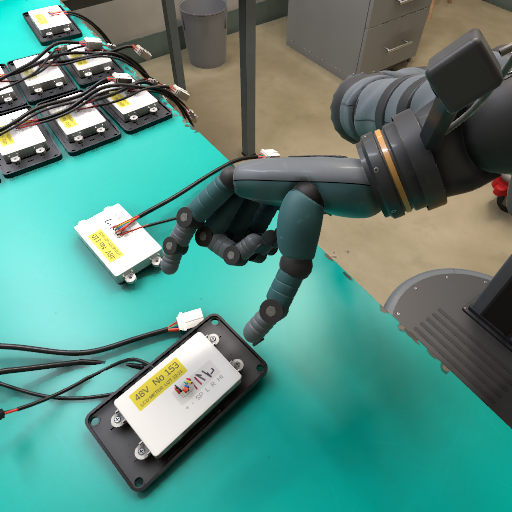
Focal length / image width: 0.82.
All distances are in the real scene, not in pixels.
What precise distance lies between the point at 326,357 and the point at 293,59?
2.17 m

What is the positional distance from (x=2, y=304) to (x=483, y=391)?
0.93m

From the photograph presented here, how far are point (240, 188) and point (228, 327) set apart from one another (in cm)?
15.9

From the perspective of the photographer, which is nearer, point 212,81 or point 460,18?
point 212,81

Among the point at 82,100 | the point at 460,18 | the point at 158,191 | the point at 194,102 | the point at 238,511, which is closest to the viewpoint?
the point at 238,511

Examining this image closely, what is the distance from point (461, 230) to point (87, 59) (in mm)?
1309

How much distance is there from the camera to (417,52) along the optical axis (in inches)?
90.69

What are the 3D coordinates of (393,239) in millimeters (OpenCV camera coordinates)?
(479, -58, 1478)

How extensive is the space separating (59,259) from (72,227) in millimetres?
48

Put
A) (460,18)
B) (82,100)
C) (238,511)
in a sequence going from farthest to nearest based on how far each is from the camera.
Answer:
1. (460,18)
2. (82,100)
3. (238,511)

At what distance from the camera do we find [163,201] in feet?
1.64

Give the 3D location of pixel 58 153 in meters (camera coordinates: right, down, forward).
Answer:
(-0.271, -0.140, 0.581)

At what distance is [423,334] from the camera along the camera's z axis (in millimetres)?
1004

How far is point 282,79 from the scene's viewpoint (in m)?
2.12

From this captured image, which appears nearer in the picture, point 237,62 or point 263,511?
point 263,511

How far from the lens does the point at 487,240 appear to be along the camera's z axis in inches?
58.17

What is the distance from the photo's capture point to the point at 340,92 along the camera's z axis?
1.556 feet

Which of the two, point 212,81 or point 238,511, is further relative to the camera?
point 212,81

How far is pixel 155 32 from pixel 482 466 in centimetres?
235.5

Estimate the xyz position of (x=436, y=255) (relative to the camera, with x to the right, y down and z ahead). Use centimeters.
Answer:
(61.1, -0.2, 143.5)

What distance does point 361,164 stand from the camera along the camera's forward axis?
0.27m

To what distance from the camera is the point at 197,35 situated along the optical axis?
2.04m

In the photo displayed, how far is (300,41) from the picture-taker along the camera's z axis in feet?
7.36
